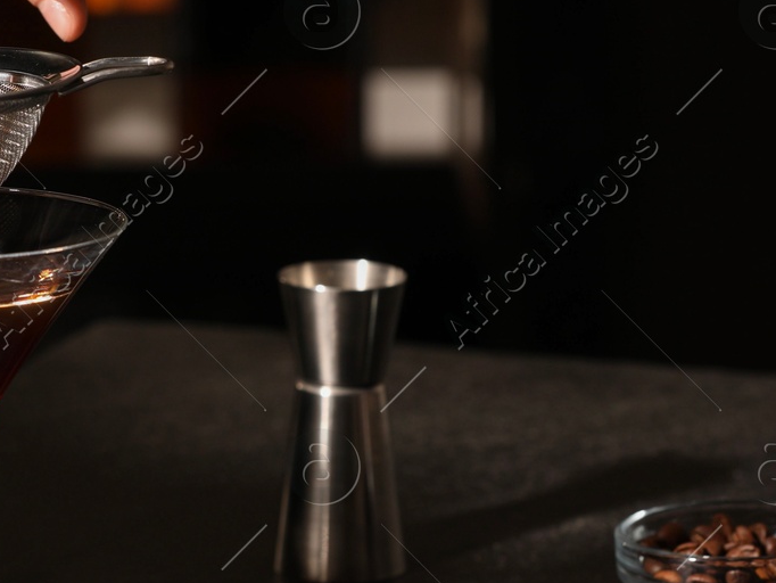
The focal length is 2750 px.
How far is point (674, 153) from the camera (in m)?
1.634
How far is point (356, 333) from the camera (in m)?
0.886
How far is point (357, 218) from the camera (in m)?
1.624
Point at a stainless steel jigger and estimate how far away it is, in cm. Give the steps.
Position in the image: (340, 425)
Edge pixels: (340, 261), (340, 582)
Span in the image = 582 - 261 = 321 px
Physical span ≈ 10.4 cm
Distance from the camera = focal length · physical span / span in the image = 2750 · 10.4 / 321 = 89.1 cm
